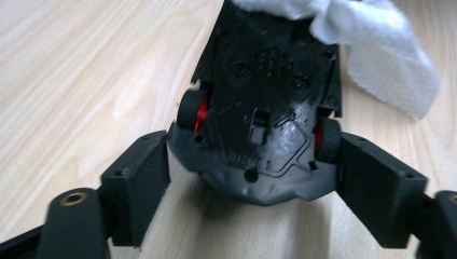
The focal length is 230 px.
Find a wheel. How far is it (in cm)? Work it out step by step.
Position in the image: (328, 130)
Opposite edges: (328, 119), (328, 162)
Size in the image = 162 - 119 = 43 px
True size: about 1.5 cm
Distance from the camera = focal length * true size / size in the image = 230 * 1.5 / 43 = 8.0 cm
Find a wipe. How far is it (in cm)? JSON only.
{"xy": [390, 68], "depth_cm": 11.4}
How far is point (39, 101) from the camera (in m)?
0.143
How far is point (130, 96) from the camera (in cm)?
14.4
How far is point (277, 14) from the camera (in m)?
0.104
